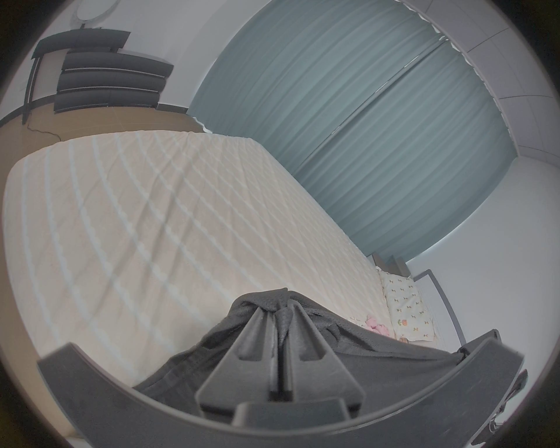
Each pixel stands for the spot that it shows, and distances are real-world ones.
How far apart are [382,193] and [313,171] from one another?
0.72 m

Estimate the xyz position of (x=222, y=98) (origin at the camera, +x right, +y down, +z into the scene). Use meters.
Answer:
(-0.662, -1.475, 1.398)

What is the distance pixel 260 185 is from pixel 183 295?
1.923 ft

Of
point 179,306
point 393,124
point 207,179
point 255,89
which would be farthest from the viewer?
point 255,89

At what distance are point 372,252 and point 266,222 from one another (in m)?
1.57

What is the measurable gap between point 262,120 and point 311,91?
0.57 metres

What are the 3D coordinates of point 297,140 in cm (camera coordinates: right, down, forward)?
(18.0, -82.3, 137.3)

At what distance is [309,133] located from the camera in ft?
4.30

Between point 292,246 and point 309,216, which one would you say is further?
point 309,216

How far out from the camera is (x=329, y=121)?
120.0cm

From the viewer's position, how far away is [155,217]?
0.29m

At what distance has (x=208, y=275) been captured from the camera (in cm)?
30.5

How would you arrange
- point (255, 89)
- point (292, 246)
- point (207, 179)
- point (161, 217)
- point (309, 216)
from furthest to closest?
point (255, 89), point (309, 216), point (292, 246), point (207, 179), point (161, 217)

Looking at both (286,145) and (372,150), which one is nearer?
(372,150)

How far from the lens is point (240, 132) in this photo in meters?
1.52

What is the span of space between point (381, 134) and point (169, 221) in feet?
5.35

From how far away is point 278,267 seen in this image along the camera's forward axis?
0.46 metres

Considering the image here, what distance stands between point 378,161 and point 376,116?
421mm

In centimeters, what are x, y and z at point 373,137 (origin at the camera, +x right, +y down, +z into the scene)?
(85.5, -78.5, 112.8)

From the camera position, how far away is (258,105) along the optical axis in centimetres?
133.5

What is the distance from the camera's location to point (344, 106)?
1100 millimetres

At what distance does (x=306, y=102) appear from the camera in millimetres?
1192

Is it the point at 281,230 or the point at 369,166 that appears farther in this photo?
the point at 369,166
